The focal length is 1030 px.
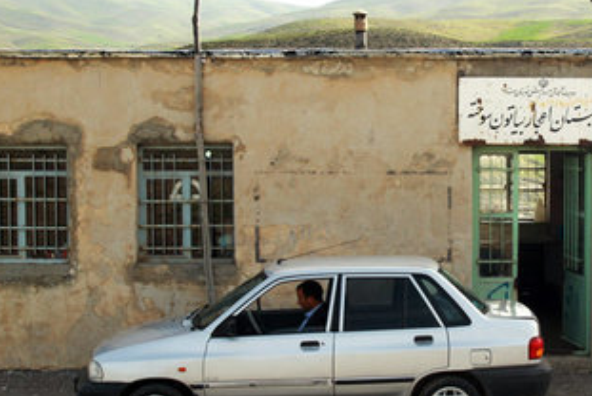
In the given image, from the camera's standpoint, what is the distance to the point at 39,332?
1168cm

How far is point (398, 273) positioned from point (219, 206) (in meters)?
3.48

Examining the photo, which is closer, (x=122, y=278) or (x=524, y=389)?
(x=524, y=389)

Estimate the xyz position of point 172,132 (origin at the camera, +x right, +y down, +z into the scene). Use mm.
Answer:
(-1336, -719, 11368)

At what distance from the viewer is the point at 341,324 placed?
8.48 m

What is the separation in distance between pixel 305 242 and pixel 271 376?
9.94 ft

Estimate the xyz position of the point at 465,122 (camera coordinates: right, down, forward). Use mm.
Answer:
(1832, -813, 10985)

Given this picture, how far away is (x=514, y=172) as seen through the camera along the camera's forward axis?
1109cm

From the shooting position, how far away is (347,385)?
8405mm

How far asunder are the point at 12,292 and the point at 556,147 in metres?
6.16

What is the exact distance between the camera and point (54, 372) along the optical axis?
11.7 meters

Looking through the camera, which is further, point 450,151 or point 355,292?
point 450,151

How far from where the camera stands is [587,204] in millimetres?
10985

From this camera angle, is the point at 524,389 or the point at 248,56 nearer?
the point at 524,389

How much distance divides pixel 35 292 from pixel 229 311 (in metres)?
3.78

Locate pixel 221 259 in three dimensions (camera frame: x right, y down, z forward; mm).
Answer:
(-804, 676, 11487)

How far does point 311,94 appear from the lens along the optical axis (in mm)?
11230

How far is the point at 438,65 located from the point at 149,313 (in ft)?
13.6

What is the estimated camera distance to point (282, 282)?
8653 mm

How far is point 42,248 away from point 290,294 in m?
4.05

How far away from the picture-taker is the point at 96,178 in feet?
37.7
